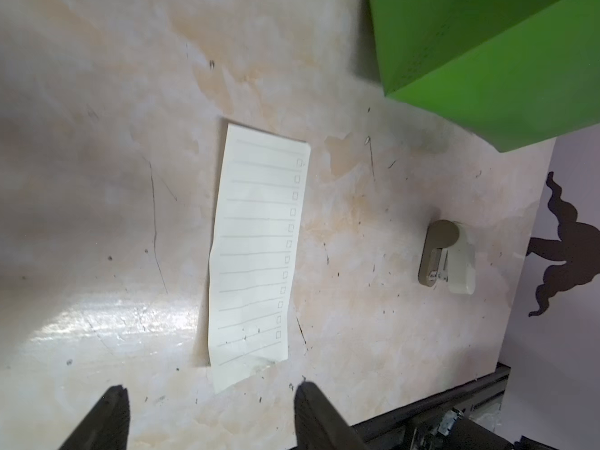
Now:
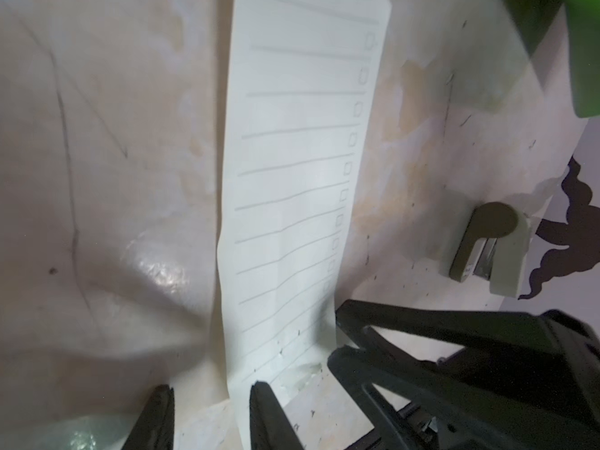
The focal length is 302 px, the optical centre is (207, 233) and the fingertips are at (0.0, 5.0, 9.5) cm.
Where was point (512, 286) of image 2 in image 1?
[463, 286]
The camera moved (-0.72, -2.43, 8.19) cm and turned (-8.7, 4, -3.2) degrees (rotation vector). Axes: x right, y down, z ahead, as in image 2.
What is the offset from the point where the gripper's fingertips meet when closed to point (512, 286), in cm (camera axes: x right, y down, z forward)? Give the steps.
In image 1: (463, 286)
Lens distortion: small
Corrected for the turn = (463, 286) rotated by (8.7, -4, 3.2) degrees = (423, 251)
Parallax in x = 423 − 512 = -89 px
Pixels from centre = 423 − 207 = 216 px
Depth = (focal length × move right − pixels from centre × move ahead) / parallax = (302 × (-0.72) − 216 × 8.19) / (-89) = (-217.44 − 1769.04) / (-89) = -1986.48 / (-89) = 22.3 cm
Right of the camera ≈ 22.6 cm
Down from the camera ≈ 3.7 cm
Offset = (right, down, depth) − fingertips = (22.6, 3.7, 22.3) − (0.0, 5.0, 9.5) = (22.6, -1.3, 12.8) cm
If I closed now, would that point be between the fingertips? no
